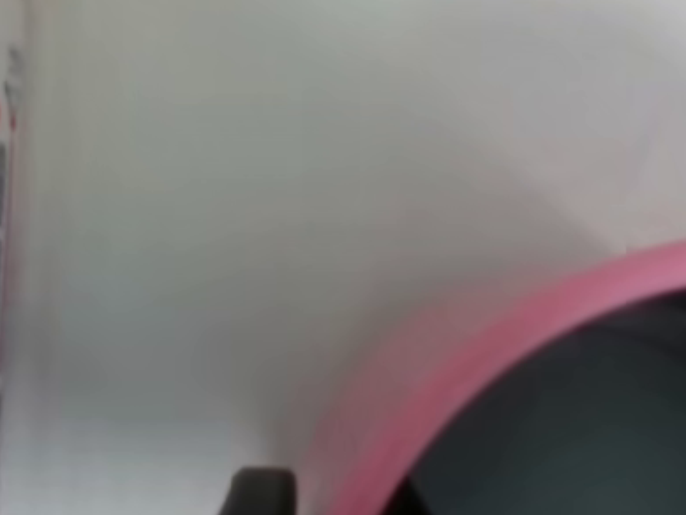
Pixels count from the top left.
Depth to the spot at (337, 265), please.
Estimated at 15.9 cm.
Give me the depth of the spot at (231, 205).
The camera is 15.6 cm from the spot at (231, 205).
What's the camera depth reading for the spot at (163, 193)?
That's 15.5 cm.
